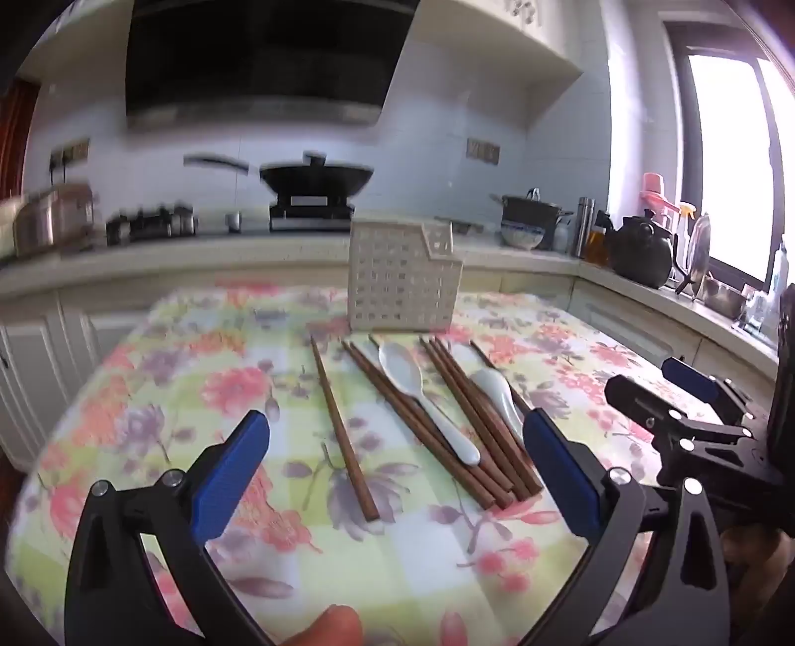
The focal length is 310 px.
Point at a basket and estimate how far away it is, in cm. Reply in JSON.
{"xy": [404, 277], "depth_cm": 38.5}
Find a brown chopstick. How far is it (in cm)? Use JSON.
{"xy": [520, 402], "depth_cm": 28.3}
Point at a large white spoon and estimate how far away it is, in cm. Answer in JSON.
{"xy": [398, 364], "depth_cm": 30.0}
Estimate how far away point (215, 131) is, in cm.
76.4
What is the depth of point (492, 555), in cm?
13.9
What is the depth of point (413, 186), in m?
1.12
